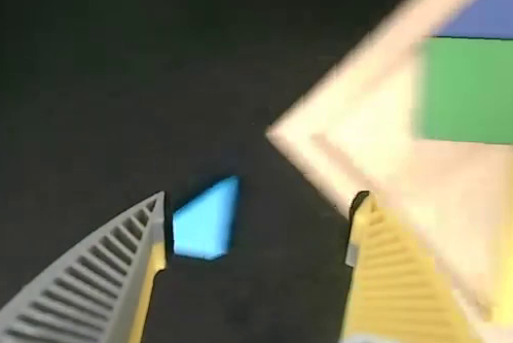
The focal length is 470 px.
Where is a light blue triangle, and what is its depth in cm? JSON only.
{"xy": [203, 223], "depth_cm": 18.7}
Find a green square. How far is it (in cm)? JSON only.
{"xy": [477, 79], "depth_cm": 16.1}
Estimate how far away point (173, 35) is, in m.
0.17
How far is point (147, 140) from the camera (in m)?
0.19
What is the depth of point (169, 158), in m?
0.19
